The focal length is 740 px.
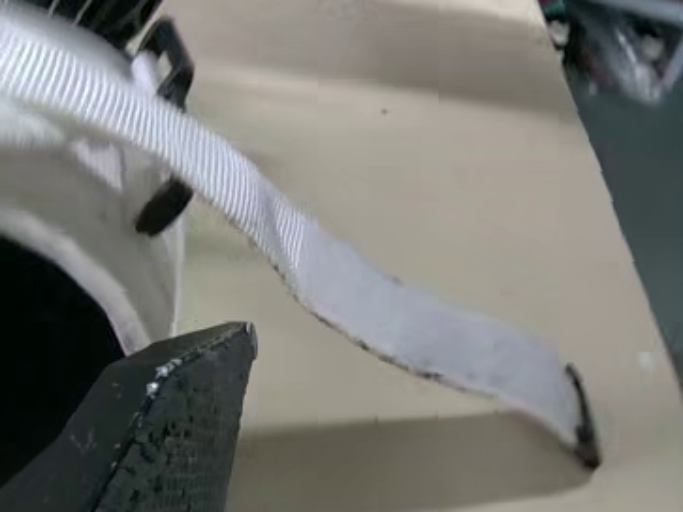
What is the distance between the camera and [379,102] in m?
0.298

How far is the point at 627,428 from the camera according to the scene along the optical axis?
8.13 inches

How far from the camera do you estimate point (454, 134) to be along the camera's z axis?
294 mm

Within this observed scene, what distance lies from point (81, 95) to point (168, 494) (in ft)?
0.231

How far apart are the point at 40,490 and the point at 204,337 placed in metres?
0.033

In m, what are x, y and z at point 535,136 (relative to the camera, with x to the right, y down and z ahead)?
(0.080, -0.050, 0.303)

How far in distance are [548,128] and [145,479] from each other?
10.69 inches

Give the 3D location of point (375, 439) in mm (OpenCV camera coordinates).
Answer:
(9, 48, 191)

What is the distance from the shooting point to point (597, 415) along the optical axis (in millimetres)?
208

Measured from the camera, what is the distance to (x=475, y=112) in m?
0.307

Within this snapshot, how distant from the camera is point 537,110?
0.317m

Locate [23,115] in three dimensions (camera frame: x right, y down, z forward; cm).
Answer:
(-4.7, -2.1, 11.9)

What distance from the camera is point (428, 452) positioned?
0.191 meters

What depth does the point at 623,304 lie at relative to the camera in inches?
9.50

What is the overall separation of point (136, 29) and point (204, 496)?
0.143 metres

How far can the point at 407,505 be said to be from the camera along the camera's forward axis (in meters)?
0.181
